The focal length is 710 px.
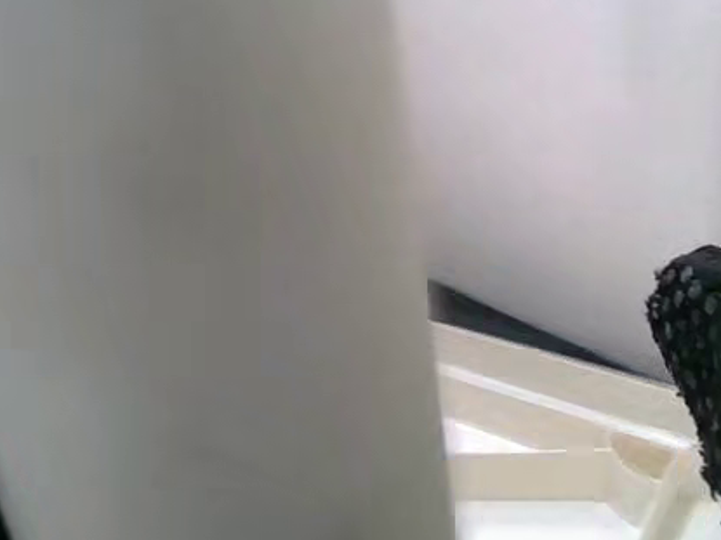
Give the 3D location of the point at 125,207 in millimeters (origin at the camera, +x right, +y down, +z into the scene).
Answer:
(-19, -5, 57)

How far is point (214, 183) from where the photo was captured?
2.31 inches

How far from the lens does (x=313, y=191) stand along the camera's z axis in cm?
6.2

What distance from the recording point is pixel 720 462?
0.080 meters

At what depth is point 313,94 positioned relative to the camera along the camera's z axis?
0.201ft

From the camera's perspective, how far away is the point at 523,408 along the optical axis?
0.427 m

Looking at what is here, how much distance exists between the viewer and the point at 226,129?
0.058m

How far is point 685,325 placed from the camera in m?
0.085

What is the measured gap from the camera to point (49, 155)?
0.056 m

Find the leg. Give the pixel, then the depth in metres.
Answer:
(164, 221), 0.058 metres

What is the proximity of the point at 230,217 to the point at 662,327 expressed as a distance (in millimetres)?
62

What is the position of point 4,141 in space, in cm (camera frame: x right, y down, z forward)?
(-2.8, -1.0, 5.6)
